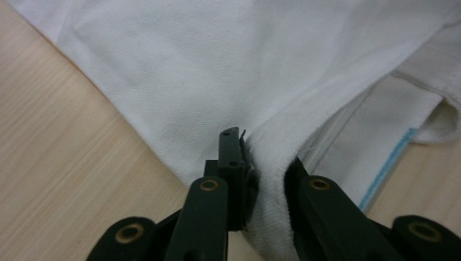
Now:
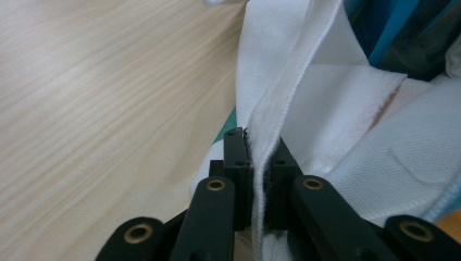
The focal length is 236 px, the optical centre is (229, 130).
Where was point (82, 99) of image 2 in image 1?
[45, 60]
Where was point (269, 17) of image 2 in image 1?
out of view
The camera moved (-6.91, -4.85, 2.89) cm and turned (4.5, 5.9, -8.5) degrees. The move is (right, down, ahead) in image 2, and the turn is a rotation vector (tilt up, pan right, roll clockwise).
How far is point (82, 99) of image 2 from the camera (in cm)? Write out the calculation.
Match in image 1: (45, 60)
Lens distortion: small
With the camera's turn undone = (45, 60) rotated by (-4.5, -5.9, 8.5) degrees = (20, 45)
Parallax in x = 20 - 82 = -62 px
Pixels from centre = 20 - 229 = -209 px
Depth = (focal length * move right - pixels from centre * move ahead) / parallax = (236 * (-6.91) - (-209) * 2.89) / (-62) = (-1630.76 - (-604.01)) / (-62) = -1026.75 / (-62) = 16.6 cm
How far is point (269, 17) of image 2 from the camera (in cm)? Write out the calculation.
Match in image 1: out of view, so can't triangulate
Estimated depth ~ 17.7 cm
